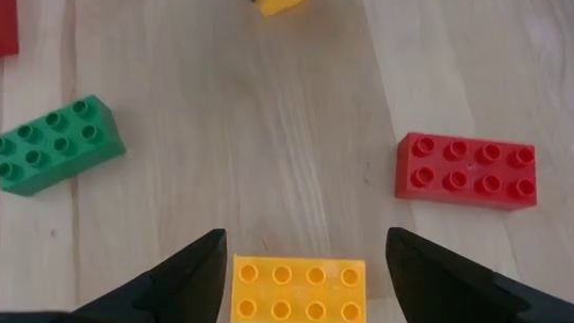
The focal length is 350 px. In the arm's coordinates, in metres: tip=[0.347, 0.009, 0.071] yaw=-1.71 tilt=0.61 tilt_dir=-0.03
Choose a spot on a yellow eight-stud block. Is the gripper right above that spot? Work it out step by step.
Yellow eight-stud block: at (298, 291)
Where the gripper would land: (301, 253)
Gap right in the image ≈ -0.002 m
Gap up in the image ≈ -0.017 m
Image right, in the arm's axes = (cos(yaw), sin(yaw)) = (cos(-1.71), sin(-1.71)) = (-0.139, -0.990)
Image up, in the arm's axes = (-sin(yaw), cos(yaw)) = (0.990, -0.139)
Move = gap right * image right + gap up * image up = -0.002 * (-0.139, -0.990) + (-0.017) * (0.990, -0.139) = (-0.017, 0.004) m
New position = tip + move = (0.347, 0.009) + (-0.017, 0.004) = (0.330, 0.013) m
Distance to move = sqrt((-0.017)^2 + 0.004^2) = 0.017 m
Lined up (within 0.02 m)? 0.017 < 0.02, so yes
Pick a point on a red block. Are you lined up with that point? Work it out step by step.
Red block: at (466, 172)
Where the gripper would land: (301, 253)
Gap right in the image ≈ 0.084 m
Gap up in the image ≈ 0.040 m
Image right, in the arm's axes = (cos(yaw), sin(yaw)) = (cos(-1.71), sin(-1.71)) = (-0.139, -0.990)
Image up, in the arm's axes = (-sin(yaw), cos(yaw)) = (0.990, -0.139)
Move = gap right * image right + gap up * image up = 0.084 * (-0.139, -0.990) + 0.040 * (0.990, -0.139) = (0.028, -0.089) m
New position = tip + move = (0.347, 0.009) + (0.028, -0.089) = (0.375, -0.080) m
Distance to move = sqrt(0.028^2 + (-0.089)^2) = 0.093 m
Lined up (within 0.02 m)? 0.093 >= 0.02, so no
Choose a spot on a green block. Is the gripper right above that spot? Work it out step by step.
Green block: at (55, 146)
Where the gripper would land: (301, 253)
Gap right in the image ≈ -0.130 m
Gap up in the image ≈ 0.055 m
Image right, in the arm's axes = (cos(yaw), sin(yaw)) = (cos(-1.71), sin(-1.71)) = (-0.139, -0.990)
Image up, in the arm's axes = (-sin(yaw), cos(yaw)) = (0.990, -0.139)
Move = gap right * image right + gap up * image up = -0.130 * (-0.139, -0.990) + 0.055 * (0.990, -0.139) = (0.073, 0.121) m
New position = tip + move = (0.347, 0.009) + (0.073, 0.121) = (0.420, 0.130) m
Distance to move = sqrt(0.073^2 + 0.121^2) = 0.141 m
Lined up (within 0.02 m)? 0.141 >= 0.02, so no
